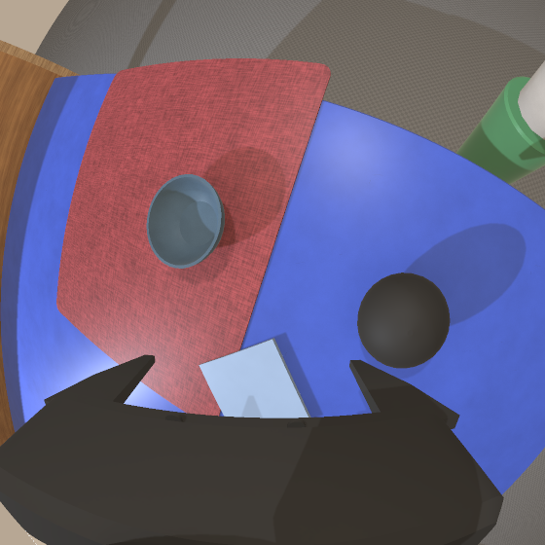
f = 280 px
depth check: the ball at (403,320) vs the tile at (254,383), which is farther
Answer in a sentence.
Comparing how far the ball at (403,320) and the tile at (254,383) are from the camera, the farther is the tile.

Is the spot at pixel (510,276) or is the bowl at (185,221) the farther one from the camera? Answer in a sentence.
Between the spot at pixel (510,276) and the bowl at (185,221), the object deeper in the scene is the bowl at (185,221).

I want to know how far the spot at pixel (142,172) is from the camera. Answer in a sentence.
As far as I can tell, the spot at pixel (142,172) is 31.8 centimetres from the camera.

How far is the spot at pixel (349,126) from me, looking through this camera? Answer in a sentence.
The spot at pixel (349,126) has a depth from the camera of 23.6 centimetres.

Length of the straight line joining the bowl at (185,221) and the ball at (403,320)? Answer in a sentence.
The real-world distance between the bowl at (185,221) and the ball at (403,320) is approximately 23.6 centimetres.

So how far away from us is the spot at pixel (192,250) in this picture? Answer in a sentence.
The depth at the spot at pixel (192,250) is 28.8 centimetres.

